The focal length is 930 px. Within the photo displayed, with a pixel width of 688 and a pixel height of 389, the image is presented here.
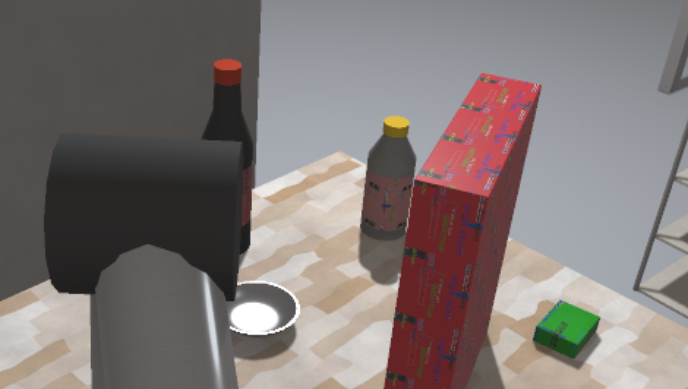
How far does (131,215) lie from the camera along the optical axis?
0.375 m

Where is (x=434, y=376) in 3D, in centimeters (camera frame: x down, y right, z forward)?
(15.3, 7.6, 77.6)

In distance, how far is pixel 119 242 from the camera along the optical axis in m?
0.377

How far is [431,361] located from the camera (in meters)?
0.770

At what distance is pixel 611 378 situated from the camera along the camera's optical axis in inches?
37.97

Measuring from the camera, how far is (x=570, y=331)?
99.2 cm

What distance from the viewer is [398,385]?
0.794 metres

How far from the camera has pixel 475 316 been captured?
822mm

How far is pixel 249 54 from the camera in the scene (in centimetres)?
139.5

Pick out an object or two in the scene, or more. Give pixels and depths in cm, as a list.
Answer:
- bottle [388,183]: 110.8 cm
- box [453,265]: 71.8 cm
- bowl [261,309]: 100.6 cm

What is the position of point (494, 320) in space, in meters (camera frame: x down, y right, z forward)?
(0.141, 0.166, 1.030)
